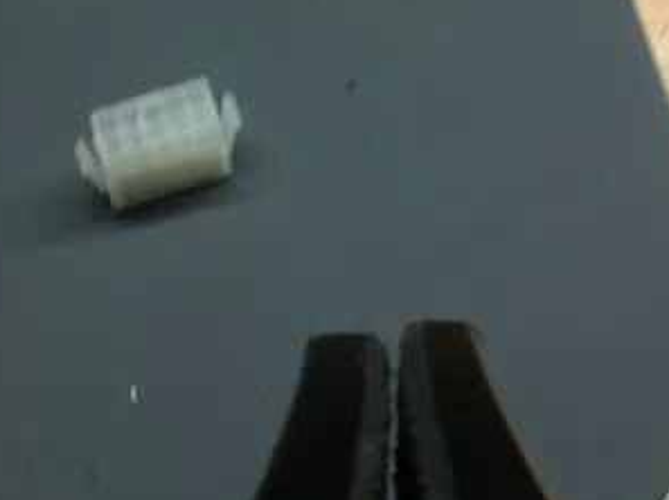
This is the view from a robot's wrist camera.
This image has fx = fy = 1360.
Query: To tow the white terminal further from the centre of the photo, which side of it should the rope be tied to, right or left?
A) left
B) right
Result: A)
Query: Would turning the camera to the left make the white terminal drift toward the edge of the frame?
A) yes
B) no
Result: B)
